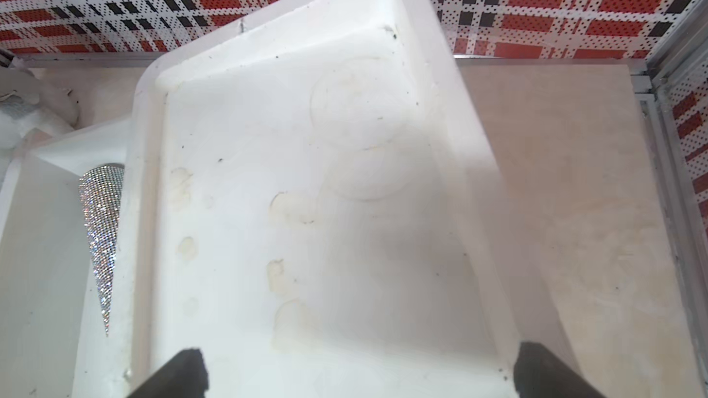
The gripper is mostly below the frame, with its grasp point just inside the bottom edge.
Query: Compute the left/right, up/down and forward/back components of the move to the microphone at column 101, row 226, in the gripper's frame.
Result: left by 21.0 centimeters, down by 5.6 centimeters and forward by 16.2 centimeters
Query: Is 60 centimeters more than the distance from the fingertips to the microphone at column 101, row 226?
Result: yes
